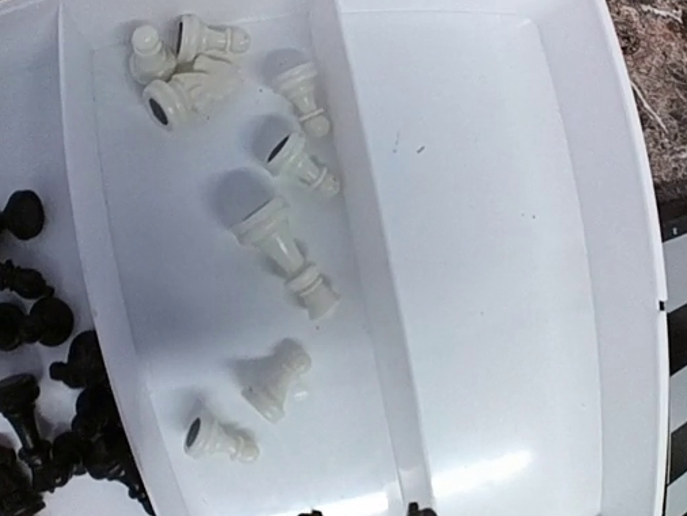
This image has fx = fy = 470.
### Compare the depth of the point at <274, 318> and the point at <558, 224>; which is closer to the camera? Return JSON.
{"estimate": "point at <274, 318>"}

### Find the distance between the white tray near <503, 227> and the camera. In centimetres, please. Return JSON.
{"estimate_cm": 16.9}

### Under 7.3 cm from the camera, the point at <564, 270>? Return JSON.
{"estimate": false}

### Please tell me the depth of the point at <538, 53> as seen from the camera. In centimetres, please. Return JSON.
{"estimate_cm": 17.5}

